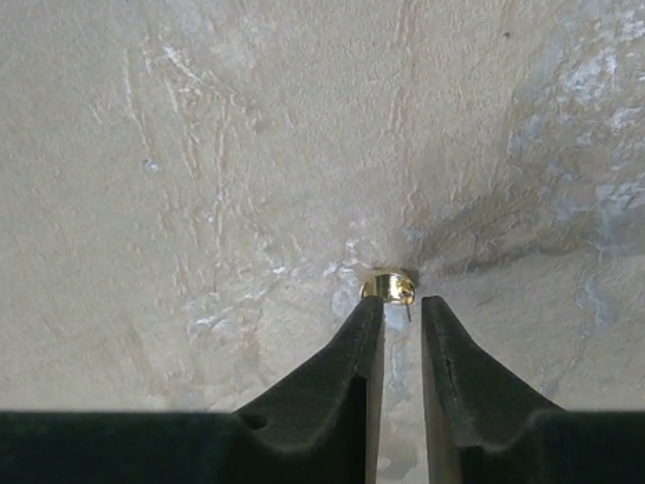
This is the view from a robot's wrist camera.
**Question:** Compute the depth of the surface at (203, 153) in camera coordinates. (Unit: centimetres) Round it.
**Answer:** Looks like 16 centimeters.

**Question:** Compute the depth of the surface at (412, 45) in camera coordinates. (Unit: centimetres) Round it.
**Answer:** Looks like 13 centimeters.

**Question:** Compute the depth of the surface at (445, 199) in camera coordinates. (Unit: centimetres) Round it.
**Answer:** Looks like 15 centimeters.

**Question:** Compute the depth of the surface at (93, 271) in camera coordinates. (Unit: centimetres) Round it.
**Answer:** Looks like 19 centimeters.

